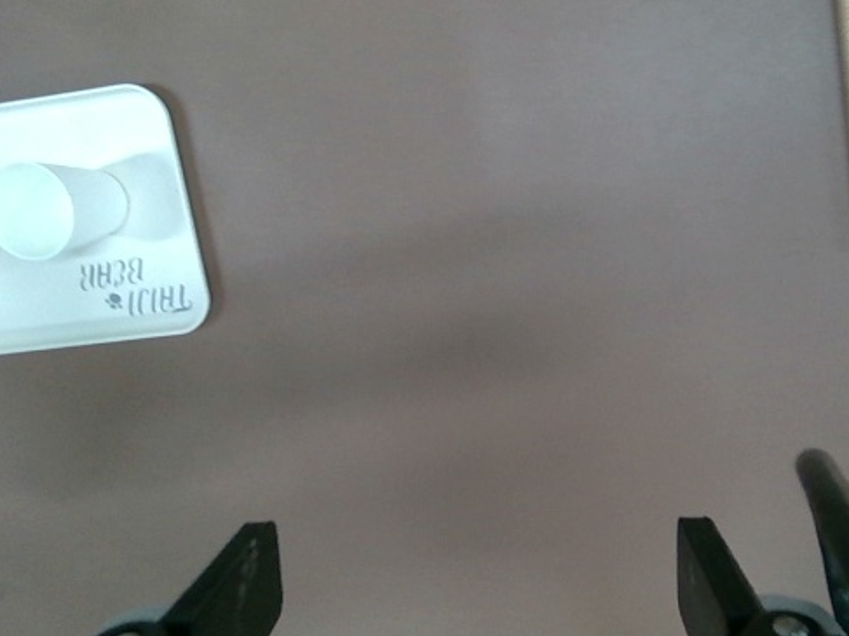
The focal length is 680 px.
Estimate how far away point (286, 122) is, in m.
0.571
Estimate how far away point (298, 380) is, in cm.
61.6
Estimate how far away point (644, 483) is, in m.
0.606
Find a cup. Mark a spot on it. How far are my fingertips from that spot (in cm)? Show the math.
Where the fingertips would meet: at (477, 528), depth ≈ 16.4 cm
Cup: at (42, 209), depth ≈ 51.8 cm
Forward = object depth - fingertip depth = 51.8 - 16.4 = 35.4 cm
Right of the fingertips ≈ -36.1 cm
Down from the fingertips ≈ -11.7 cm
Distance = √(forward² + right² + down²) = √(35.4² + (-36.1)² + (-11.7)²) = 51.9 cm
